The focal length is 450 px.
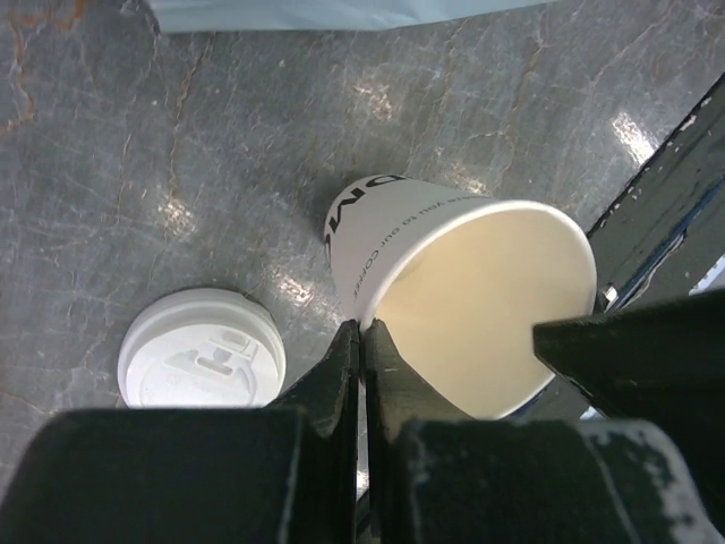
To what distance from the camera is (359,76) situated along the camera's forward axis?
22.9cm

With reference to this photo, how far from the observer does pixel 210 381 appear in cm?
24.0

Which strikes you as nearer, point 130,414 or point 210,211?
point 130,414

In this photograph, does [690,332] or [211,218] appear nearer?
[690,332]

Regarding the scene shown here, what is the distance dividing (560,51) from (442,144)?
0.290 ft

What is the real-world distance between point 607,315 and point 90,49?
0.237 metres

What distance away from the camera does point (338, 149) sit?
238 millimetres

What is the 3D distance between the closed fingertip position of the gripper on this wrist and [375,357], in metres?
0.043

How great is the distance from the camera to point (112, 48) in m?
0.195

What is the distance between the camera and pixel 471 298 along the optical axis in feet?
0.659

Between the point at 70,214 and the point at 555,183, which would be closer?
the point at 70,214

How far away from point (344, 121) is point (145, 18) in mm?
101

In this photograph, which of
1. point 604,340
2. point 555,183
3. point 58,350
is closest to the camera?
point 604,340

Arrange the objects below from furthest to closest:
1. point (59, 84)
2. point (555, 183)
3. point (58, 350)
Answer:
point (555, 183) → point (58, 350) → point (59, 84)

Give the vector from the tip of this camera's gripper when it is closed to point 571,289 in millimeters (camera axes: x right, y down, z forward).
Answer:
(76, -13, 13)

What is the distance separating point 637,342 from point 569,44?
0.197 m

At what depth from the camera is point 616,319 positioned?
147 mm

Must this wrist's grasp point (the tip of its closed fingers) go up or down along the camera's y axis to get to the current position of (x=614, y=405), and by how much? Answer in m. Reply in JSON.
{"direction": "down", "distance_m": 0.023}

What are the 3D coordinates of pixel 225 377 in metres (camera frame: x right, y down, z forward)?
(-0.078, 0.057, 0.242)

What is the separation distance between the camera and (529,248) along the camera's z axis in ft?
0.561

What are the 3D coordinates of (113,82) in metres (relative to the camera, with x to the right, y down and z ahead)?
(-0.116, -0.087, 0.199)

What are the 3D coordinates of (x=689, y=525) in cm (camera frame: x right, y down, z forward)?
(2.1, 1.6, 2.9)

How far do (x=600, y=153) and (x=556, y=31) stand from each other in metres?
0.083

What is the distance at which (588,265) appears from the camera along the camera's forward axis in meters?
0.152

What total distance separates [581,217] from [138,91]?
27.2 cm

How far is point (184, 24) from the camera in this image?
0.181m

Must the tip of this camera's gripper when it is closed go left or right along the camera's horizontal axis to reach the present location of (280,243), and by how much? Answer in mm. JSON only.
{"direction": "left", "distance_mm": 47}
